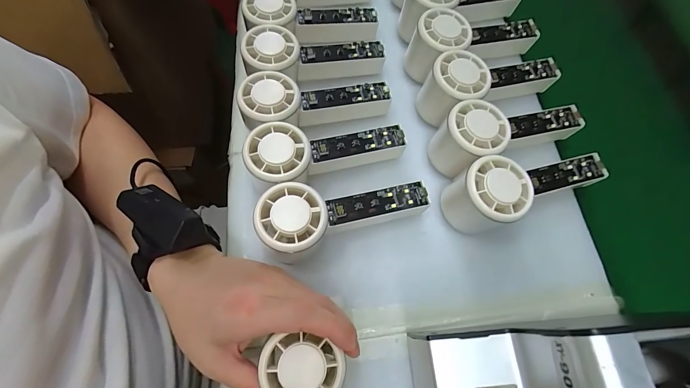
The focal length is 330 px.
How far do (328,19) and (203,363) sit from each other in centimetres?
35.6

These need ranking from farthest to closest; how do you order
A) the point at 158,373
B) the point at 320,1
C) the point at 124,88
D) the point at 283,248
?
the point at 124,88, the point at 320,1, the point at 158,373, the point at 283,248

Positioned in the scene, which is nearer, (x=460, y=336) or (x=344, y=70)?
(x=460, y=336)

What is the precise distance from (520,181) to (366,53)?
0.205m

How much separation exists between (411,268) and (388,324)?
56 millimetres

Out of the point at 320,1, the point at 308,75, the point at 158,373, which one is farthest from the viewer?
the point at 320,1

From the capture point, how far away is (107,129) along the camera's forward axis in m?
0.332

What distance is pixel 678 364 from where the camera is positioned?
0.688 feet

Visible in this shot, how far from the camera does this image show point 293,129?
0.943ft

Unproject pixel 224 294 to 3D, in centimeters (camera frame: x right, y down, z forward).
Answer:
(-8.4, 7.0, 22.7)

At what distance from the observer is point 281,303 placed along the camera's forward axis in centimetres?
21.9

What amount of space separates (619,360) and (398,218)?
0.616ft

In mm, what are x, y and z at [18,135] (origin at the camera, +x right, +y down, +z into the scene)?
(-209, -37, 208)

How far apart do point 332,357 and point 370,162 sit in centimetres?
18.1

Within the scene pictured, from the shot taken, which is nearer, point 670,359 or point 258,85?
point 670,359

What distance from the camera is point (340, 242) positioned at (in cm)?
30.0

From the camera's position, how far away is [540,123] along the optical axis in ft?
1.054

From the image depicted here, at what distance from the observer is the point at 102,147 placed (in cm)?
31.2

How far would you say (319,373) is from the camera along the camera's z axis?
21.4 centimetres

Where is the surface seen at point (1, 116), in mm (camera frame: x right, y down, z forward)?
(-214, -49, 202)

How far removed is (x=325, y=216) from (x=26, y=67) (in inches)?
11.12

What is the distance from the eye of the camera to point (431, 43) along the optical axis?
12.84 inches

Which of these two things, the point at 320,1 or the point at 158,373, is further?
the point at 320,1
